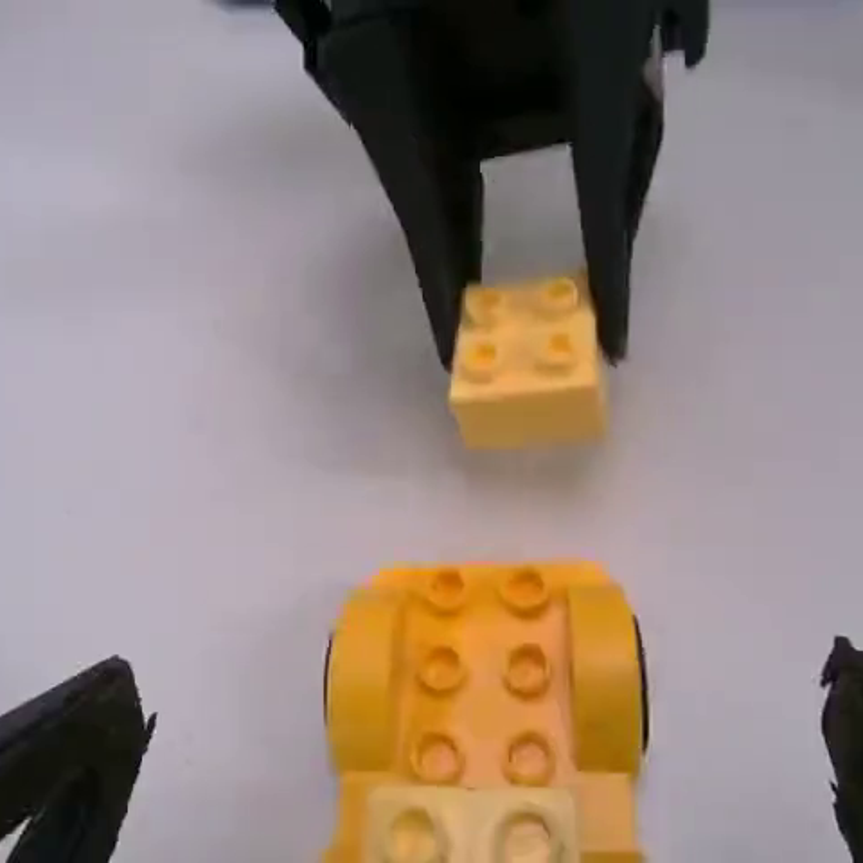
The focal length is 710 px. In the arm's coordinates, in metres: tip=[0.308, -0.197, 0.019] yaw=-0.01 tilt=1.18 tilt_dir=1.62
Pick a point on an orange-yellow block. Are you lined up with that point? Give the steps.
Orange-yellow block: pixel (527, 369)
Spot straight below the gripper: (507, 757)
Error right in the picture ≈ 0.008 m
Error up in the picture ≈ 0.073 m
Picture right, in the arm's axes = (cos(yaw), sin(yaw)) = (cos(-0.01), sin(-0.01)) = (1.000, -0.010)
Picture up, in the arm's axes = (-sin(yaw), cos(yaw)) = (0.010, 1.000)
Move = error right · picture right + error up · picture up = 0.008 · (1.000, -0.010) + 0.073 · (0.010, 1.000) = (0.009, 0.073) m
New position = tip + move = (0.308, -0.197) + (0.009, 0.073) = (0.317, -0.124) m
Length of the move = √(0.009² + 0.073²) = 0.074 m
Lined up (within 0.02 m)? 0.074 ≥ 0.02, so no
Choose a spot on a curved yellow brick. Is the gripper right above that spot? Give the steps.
Curved yellow brick: pixel (603, 646)
Spot straight below the gripper: (507, 757)
Error right in the picture ≈ 0.018 m
Error up in the picture ≈ 0.017 m
Picture right, in the arm's axes = (cos(yaw), sin(yaw)) = (cos(-0.01), sin(-0.01)) = (1.000, -0.010)
Picture up, in the arm's axes = (-sin(yaw), cos(yaw)) = (0.010, 1.000)
Move = error right · picture right + error up · picture up = 0.018 · (1.000, -0.010) + 0.017 · (0.010, 1.000) = (0.018, 0.017) m
New position = tip + move = (0.308, -0.197) + (0.018, 0.017) = (0.326, -0.180) m
Length of the move = √(0.018² + 0.017²) = 0.025 m
Lined up (within 0.02 m)? 0.025 ≥ 0.02, so no
